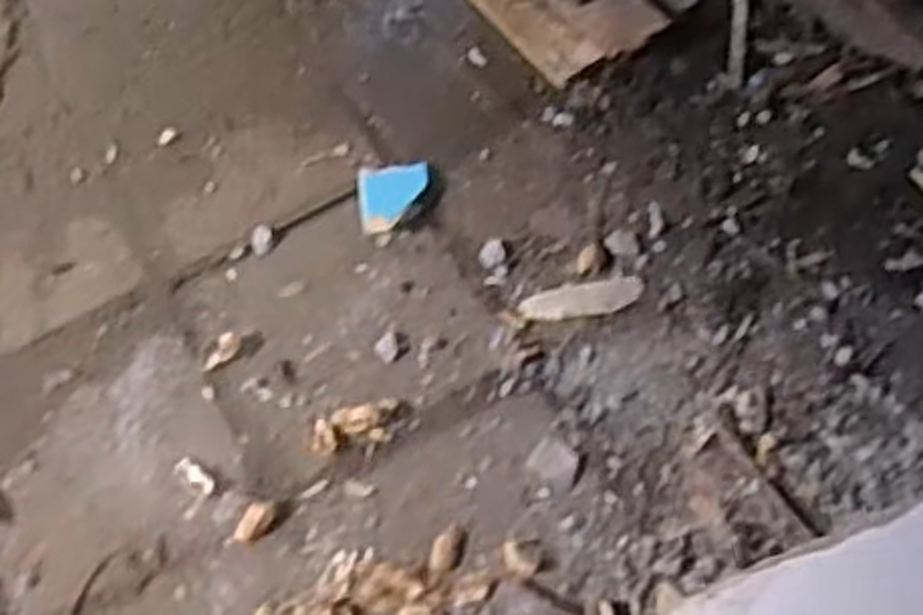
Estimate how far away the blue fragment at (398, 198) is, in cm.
90.3
